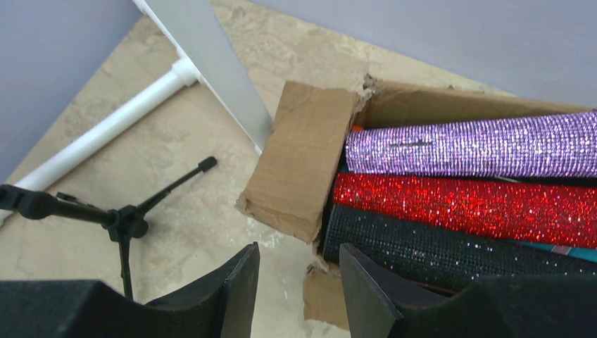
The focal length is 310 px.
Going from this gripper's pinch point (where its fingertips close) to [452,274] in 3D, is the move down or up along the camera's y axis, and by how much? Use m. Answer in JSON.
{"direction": "down", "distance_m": 0.025}

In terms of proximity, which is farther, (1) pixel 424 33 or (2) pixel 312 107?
(1) pixel 424 33

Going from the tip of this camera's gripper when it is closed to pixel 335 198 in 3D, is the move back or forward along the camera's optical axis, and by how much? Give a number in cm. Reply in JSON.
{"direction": "forward", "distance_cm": 7.1}

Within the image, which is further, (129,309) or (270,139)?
(270,139)

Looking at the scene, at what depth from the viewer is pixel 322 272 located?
0.196 m

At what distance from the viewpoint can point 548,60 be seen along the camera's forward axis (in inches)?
11.73

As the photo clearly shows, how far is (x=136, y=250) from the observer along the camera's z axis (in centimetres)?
36.2

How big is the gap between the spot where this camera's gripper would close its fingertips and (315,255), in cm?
5.8

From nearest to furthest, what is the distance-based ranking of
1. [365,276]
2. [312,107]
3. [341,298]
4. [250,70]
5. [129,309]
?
[129,309] → [365,276] → [341,298] → [312,107] → [250,70]

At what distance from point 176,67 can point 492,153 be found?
376mm

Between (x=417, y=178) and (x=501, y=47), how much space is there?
0.207 meters

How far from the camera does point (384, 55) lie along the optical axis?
1.298ft

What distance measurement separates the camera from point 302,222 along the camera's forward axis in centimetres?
20.3

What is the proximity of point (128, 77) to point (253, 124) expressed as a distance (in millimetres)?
316

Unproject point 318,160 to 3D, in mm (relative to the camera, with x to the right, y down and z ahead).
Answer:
(10, -8, 218)

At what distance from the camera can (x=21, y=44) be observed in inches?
15.66

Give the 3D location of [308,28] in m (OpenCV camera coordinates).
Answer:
(0.006, -0.203, 0.428)

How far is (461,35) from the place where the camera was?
0.325m

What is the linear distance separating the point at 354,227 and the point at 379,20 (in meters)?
0.284

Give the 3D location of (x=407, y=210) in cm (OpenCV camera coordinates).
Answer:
(7.0, 2.5, 20.4)

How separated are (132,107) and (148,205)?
5.52 inches

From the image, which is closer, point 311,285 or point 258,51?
point 311,285

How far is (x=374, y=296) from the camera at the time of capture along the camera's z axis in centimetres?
7.9

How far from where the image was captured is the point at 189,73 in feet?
1.324

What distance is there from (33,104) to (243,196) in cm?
42.1

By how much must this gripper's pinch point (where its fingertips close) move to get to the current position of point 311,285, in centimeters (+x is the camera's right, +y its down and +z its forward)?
(0.7, 4.1, 6.3)

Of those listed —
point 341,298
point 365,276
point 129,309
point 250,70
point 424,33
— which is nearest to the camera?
point 129,309
